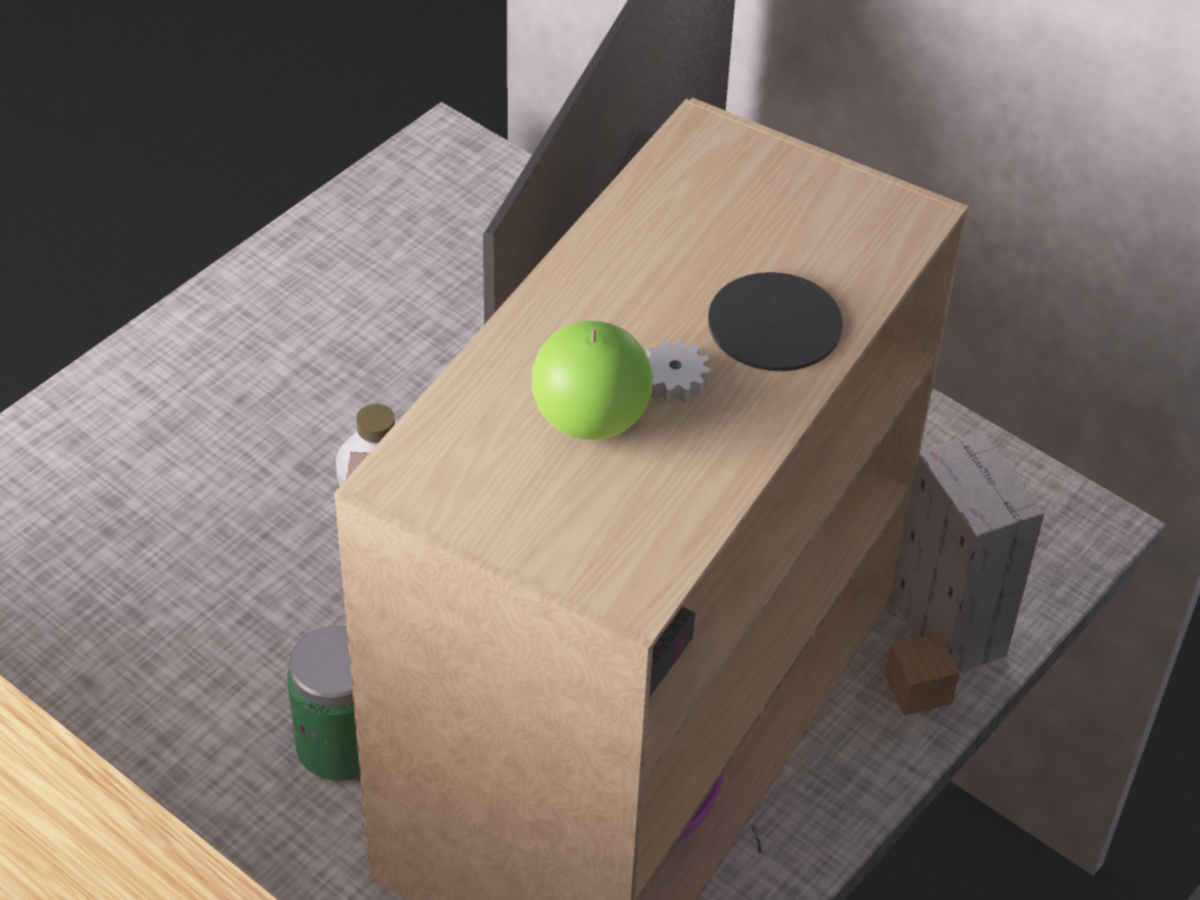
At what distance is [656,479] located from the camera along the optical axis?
139.1cm

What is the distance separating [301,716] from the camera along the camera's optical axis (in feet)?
5.590

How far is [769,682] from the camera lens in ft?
5.401

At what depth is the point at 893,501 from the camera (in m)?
1.764

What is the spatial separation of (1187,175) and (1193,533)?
0.390 m

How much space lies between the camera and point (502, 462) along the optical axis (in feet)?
4.584

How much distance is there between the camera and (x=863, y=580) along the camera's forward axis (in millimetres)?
1881

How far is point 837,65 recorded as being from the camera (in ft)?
6.767

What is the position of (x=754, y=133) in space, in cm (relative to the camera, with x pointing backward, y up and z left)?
(-161.0, 22.3, -10.9)

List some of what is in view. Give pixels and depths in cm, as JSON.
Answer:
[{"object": "gear", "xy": [678, 371], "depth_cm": 143.5}, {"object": "jar", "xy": [324, 704], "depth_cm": 168.2}]

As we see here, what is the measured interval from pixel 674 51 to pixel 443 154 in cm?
42.6

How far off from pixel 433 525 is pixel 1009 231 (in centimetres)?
85.6

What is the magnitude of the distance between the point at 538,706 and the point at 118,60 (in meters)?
2.259

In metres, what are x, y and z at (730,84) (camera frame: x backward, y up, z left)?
(-2.173, 0.347, -0.124)

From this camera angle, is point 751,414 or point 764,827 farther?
point 764,827

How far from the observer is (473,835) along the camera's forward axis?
156.7cm

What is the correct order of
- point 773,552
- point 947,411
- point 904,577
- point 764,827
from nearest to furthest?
1. point 773,552
2. point 764,827
3. point 904,577
4. point 947,411
